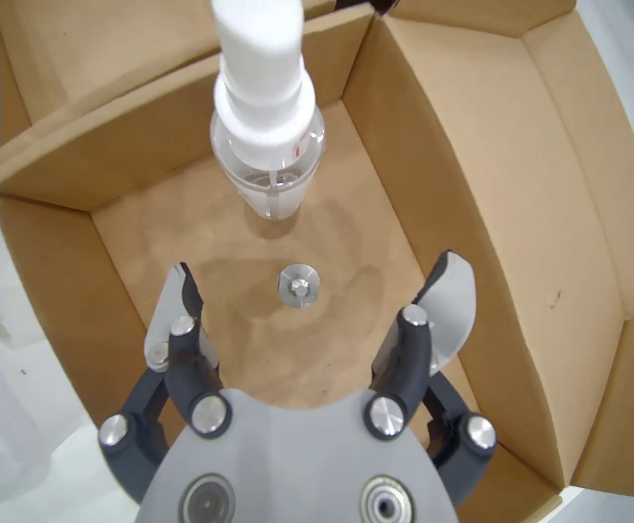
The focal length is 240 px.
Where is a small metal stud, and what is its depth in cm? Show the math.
Position in the image: (298, 293)
Edge pixels: (299, 263), (299, 308)
Apparent size = 308 - 263 = 45 px
Actual size ≈ 3.4 cm
Distance from the camera = focal length × actual size / apparent size = 240 × 3.4 / 45 = 18.1 cm
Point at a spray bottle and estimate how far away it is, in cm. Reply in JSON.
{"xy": [268, 149], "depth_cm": 6.6}
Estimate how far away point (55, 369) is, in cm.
16.5
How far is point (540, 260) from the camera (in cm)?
13.8
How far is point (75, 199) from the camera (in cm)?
14.1
